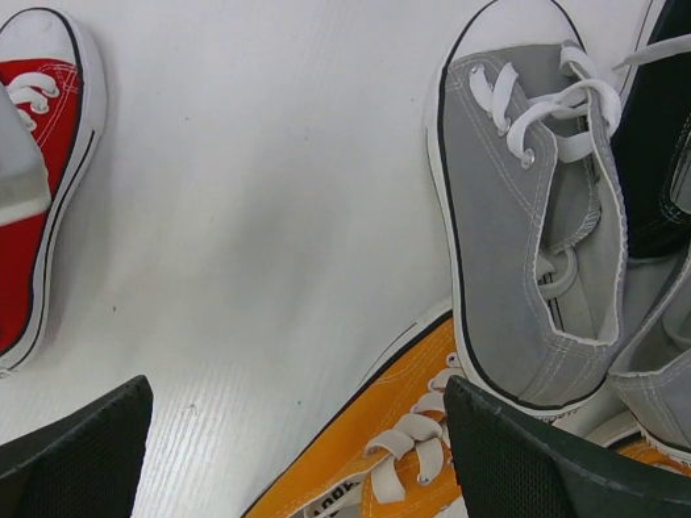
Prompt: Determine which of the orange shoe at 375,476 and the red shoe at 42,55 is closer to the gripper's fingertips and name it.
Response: the orange shoe

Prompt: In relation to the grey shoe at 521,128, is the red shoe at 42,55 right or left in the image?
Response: left

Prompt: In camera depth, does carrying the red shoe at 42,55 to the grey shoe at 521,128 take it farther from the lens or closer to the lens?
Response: closer

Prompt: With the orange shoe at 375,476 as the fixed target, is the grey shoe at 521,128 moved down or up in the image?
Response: down

